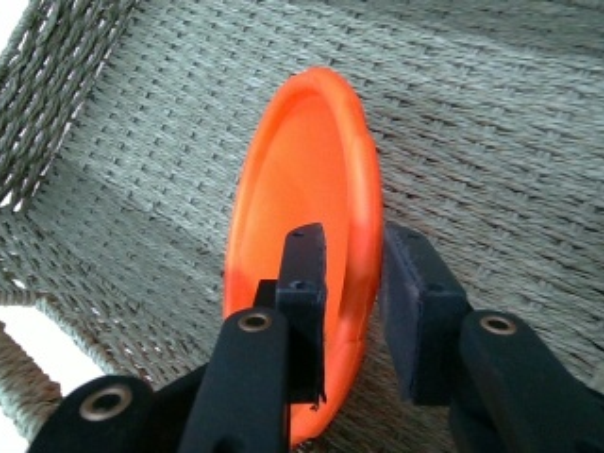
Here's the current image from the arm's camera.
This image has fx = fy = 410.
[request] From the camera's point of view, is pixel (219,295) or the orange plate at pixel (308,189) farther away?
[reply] Pixel (219,295)
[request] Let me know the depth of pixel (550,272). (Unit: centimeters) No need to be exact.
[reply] 18 centimeters
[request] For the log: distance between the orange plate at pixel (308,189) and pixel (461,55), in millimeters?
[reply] 111 millimeters
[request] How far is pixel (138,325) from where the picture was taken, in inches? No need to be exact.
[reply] 9 inches
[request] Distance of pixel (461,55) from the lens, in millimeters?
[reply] 213 millimeters
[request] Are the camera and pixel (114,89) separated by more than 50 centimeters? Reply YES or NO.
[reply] NO
